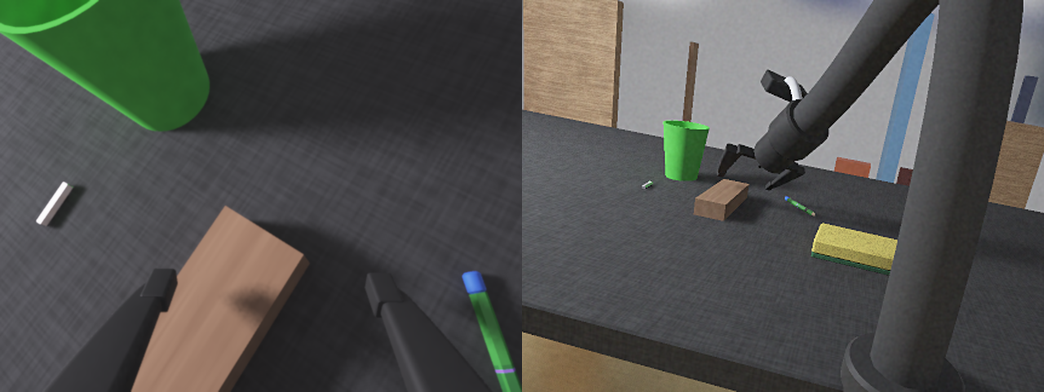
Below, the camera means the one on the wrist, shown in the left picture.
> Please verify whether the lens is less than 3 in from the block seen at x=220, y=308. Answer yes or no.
no
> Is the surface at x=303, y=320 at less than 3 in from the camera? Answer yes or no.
no
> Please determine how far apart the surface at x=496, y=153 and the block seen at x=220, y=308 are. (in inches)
~6.1 in
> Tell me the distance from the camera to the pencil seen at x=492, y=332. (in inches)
~5.7 in
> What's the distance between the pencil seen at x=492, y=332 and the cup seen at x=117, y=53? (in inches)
~7.9 in
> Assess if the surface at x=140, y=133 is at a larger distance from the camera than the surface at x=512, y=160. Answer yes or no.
yes
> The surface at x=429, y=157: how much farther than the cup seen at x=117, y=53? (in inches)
~1.0 in
